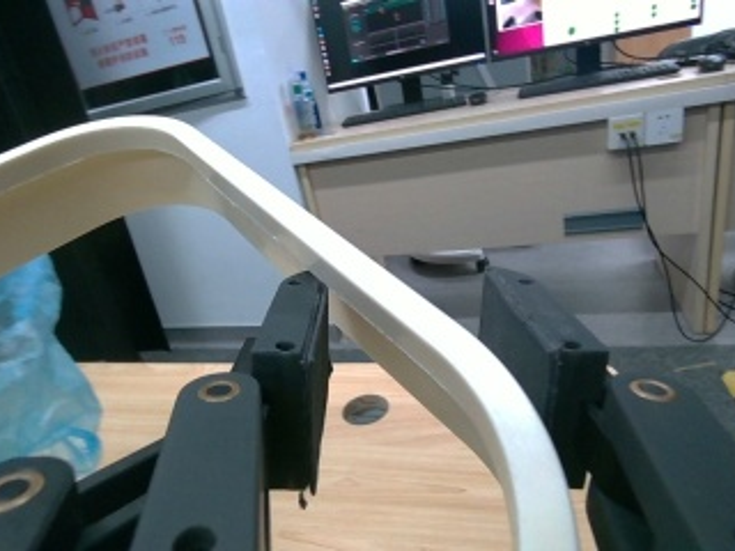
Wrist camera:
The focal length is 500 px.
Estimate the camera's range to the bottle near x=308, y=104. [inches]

Roughly 62.5 in.

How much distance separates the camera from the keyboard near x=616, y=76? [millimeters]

Around 1441 mm.

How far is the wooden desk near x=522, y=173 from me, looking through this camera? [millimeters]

It's 1423 mm away.

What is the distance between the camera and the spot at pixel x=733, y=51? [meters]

About 1.282 m.

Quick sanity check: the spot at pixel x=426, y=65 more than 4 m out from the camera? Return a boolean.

false

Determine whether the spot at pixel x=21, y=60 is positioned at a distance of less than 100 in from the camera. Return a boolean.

true

